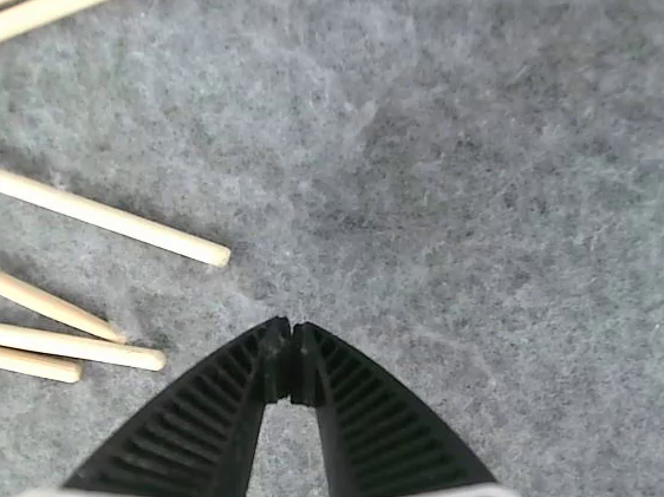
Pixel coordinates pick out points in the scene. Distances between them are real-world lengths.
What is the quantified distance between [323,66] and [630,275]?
0.322ft

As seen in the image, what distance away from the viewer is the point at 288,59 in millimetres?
131

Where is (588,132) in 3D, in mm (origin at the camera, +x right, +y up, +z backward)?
(65, 29, -134)

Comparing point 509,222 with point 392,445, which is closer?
point 392,445

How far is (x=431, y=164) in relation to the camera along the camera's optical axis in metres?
0.136

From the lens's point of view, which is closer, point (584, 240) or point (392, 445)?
point (392, 445)

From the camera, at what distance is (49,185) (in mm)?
139

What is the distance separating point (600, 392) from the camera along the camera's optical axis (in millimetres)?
152

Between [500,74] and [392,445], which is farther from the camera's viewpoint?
[500,74]

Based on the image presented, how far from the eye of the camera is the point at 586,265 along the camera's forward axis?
0.142m

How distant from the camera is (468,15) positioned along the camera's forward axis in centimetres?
12.8

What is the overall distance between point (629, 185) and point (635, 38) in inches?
1.41

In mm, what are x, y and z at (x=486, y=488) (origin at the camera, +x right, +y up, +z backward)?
(23, -35, -78)

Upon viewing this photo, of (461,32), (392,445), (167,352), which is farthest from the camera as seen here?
(167,352)

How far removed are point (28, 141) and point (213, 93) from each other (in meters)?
0.049

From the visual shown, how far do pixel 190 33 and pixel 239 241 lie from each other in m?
0.053

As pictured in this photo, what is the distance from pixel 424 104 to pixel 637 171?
5.7 cm

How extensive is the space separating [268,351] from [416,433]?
0.036 m

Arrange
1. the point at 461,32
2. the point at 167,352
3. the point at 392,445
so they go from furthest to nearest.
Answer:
1. the point at 167,352
2. the point at 461,32
3. the point at 392,445

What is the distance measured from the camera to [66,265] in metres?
0.145

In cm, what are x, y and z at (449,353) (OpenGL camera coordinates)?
(3.3, -2.9, -14.9)

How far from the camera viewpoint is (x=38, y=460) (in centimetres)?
15.9

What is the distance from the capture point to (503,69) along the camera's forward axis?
131 mm
